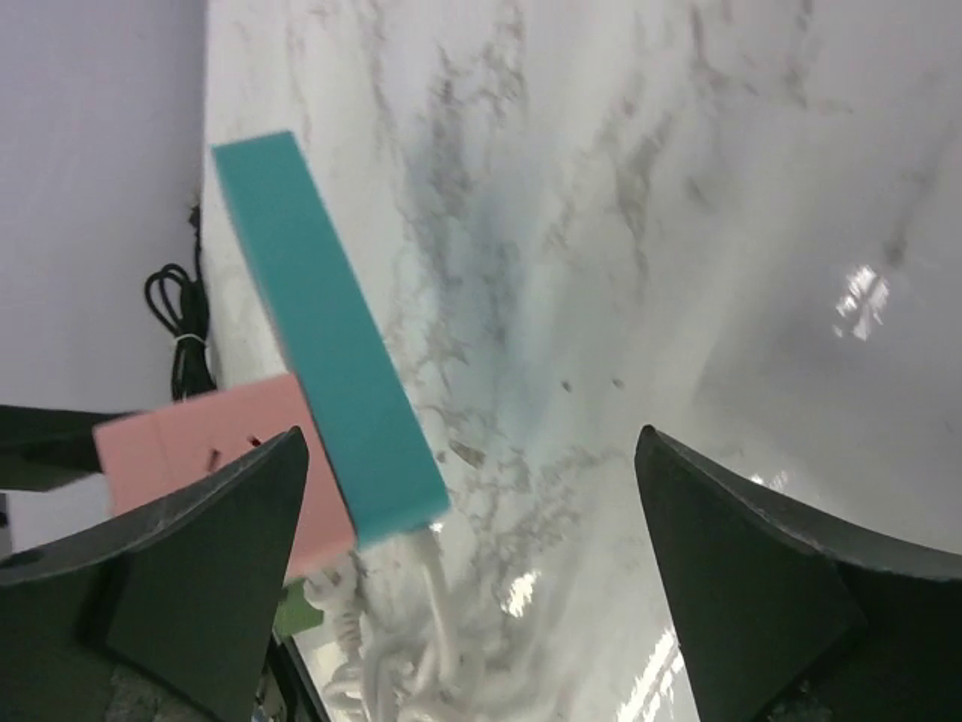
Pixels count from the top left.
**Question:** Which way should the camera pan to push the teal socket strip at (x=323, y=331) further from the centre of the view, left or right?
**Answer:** Right

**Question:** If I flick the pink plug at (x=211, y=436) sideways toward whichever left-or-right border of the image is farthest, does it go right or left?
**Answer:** Right

